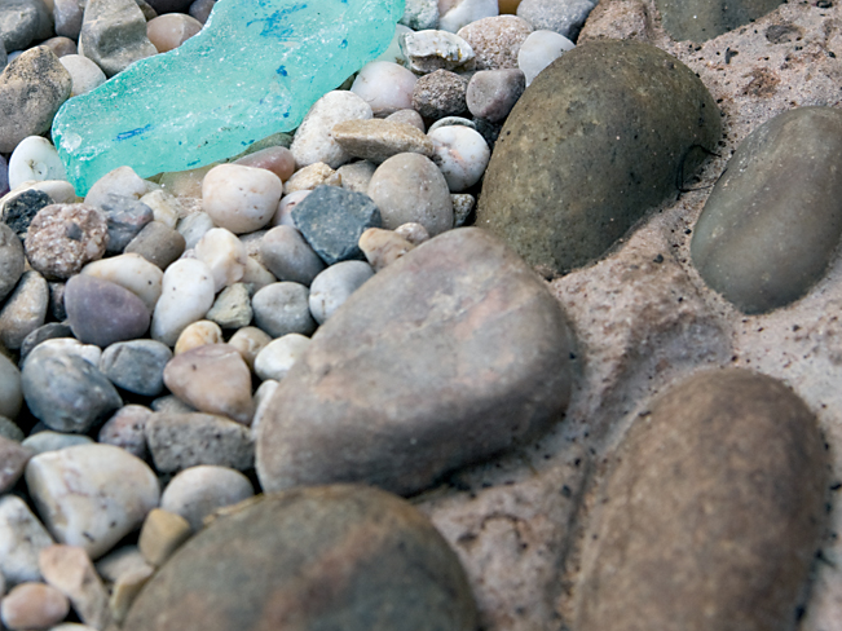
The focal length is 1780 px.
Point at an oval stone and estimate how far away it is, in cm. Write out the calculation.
Pixel: (421, 373)
Opposite edges: (260, 470), (549, 295)
Span in pixels = sqrt((549 - 260)^2 + (470 - 295)^2) = 338 px
True span ≈ 8.0 cm
Distance from the camera = focal length * true span / span in pixels = 1780 * 8.0 / 338 = 42.1 cm
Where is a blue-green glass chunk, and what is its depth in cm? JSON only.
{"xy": [234, 69], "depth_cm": 50.9}
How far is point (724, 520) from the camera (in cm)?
38.9
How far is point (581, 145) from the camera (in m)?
0.466
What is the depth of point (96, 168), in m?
0.491
